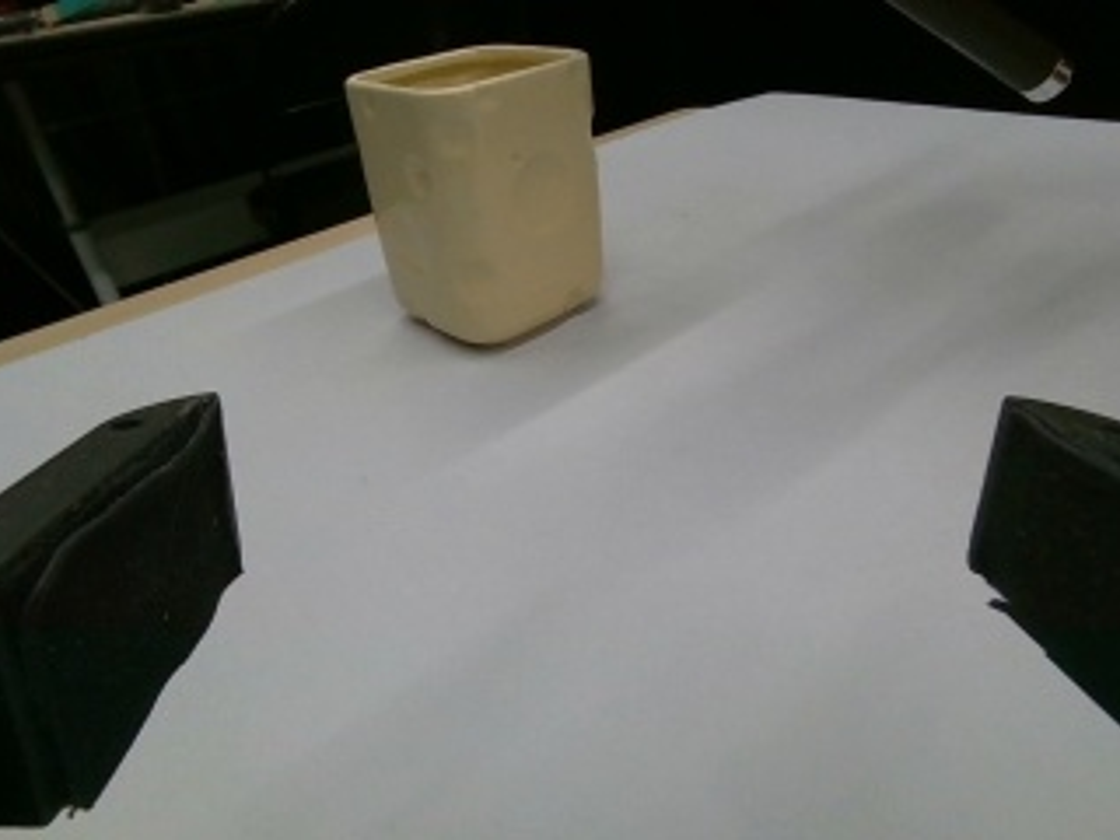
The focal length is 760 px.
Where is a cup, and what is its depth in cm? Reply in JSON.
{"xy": [484, 187], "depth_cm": 29.4}
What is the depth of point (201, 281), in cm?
45.0
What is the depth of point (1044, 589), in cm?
8.2
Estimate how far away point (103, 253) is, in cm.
155.2
